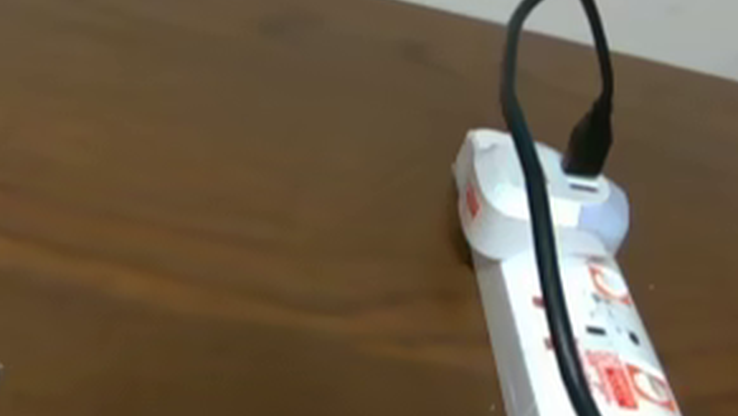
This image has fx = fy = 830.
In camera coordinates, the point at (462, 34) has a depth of 0.581 m.
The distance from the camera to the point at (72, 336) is 0.296 m.
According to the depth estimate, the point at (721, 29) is 0.641 m from the camera.
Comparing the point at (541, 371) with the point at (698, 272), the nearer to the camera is the point at (541, 371).
